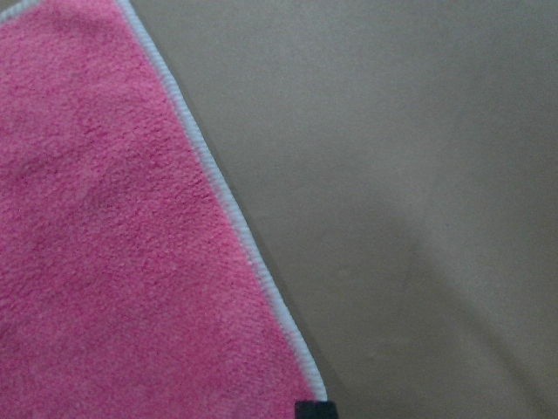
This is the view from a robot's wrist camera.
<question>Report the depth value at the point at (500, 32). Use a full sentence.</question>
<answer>In this image, the depth of the point at (500, 32) is roughly 17 centimeters.</answer>
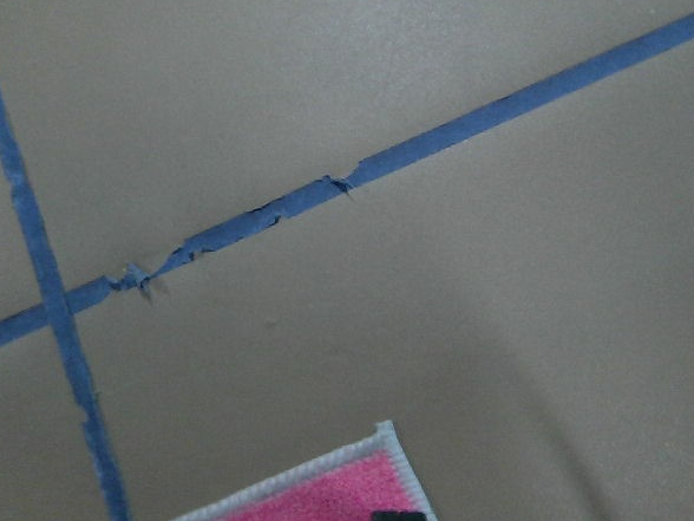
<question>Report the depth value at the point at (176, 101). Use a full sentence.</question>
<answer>In this image, the depth of the point at (176, 101) is roughly 24 centimeters.</answer>
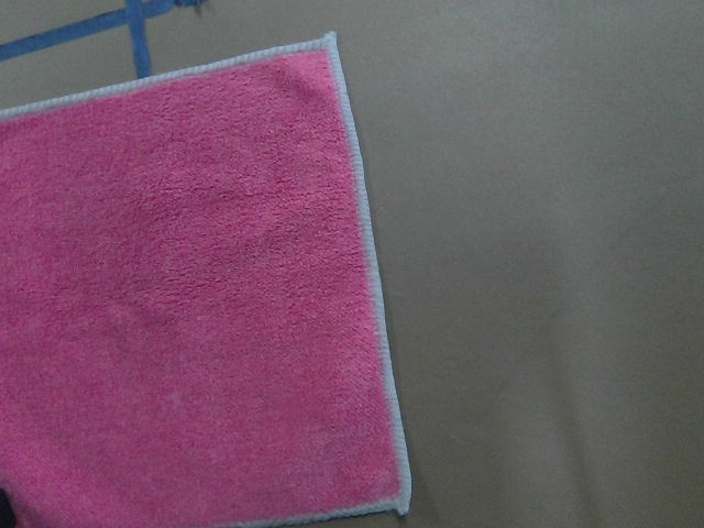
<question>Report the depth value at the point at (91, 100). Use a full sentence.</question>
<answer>In this image, the depth of the point at (91, 100) is roughly 29 centimeters.</answer>
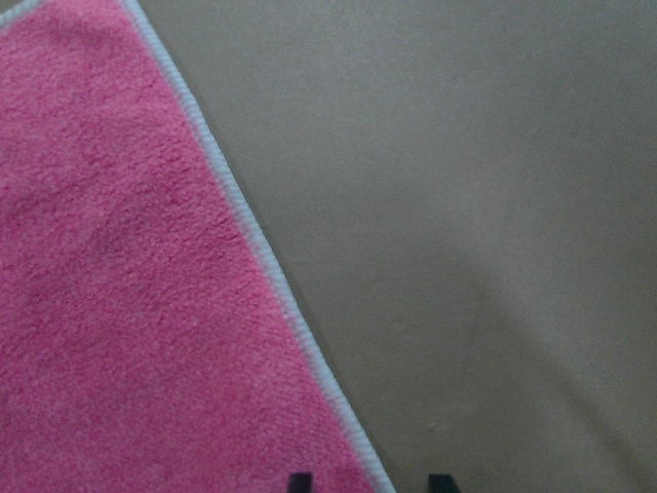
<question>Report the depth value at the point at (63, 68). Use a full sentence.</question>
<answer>In this image, the depth of the point at (63, 68) is roughly 18 centimeters.</answer>
